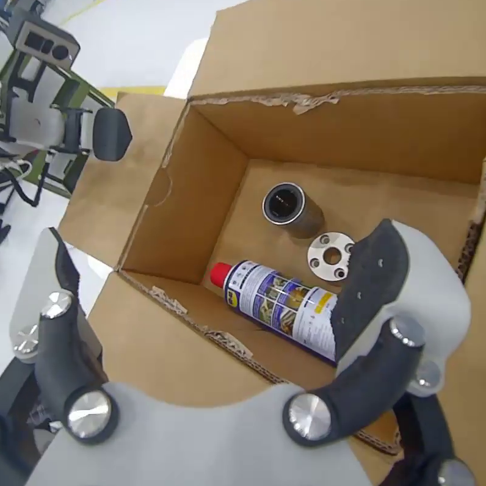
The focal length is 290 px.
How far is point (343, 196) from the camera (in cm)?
35.9
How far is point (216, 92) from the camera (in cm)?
32.5
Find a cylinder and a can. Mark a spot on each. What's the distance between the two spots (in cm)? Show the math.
Cylinder: at (287, 209), depth ≈ 35.1 cm
Can: at (285, 303), depth ≈ 29.7 cm
Gap across the image ≈ 9.8 cm
Depth gap = 35.1 − 29.7 = 5.4 cm
Distance = √(gap across the image² + depth gap²) = √(9.8² + 5.4²) = 11.2 cm
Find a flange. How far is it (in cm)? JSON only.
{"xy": [330, 256], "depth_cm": 33.4}
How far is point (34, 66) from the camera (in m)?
0.300
